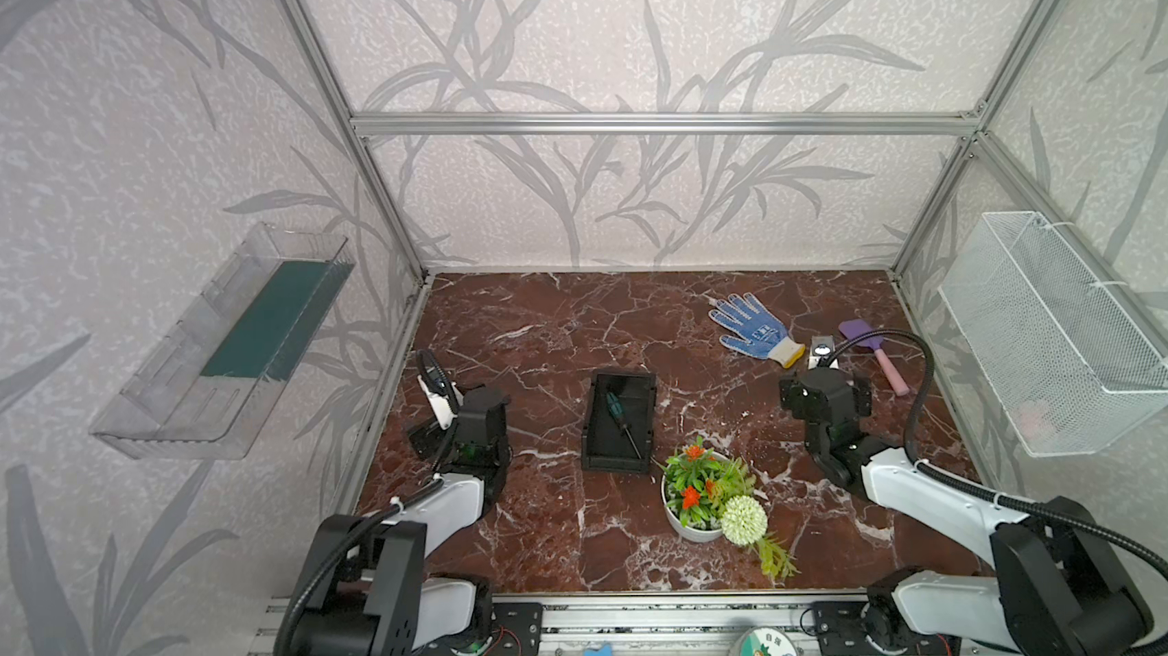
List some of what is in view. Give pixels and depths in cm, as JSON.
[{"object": "black plastic bin", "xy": [618, 432], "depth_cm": 96.0}, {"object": "green handled screwdriver", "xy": [612, 402], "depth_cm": 97.8}, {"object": "blue dotted work glove", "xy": [760, 336], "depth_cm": 110.7}, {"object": "potted artificial flower plant", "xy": [710, 493], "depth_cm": 70.1}]
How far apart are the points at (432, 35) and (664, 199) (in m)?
0.534
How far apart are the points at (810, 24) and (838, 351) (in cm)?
55.9
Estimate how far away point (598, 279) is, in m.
1.228
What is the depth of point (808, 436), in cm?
71.7
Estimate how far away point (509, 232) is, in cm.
119.3
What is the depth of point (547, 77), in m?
0.920
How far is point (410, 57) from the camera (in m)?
0.884
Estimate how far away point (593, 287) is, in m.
1.212
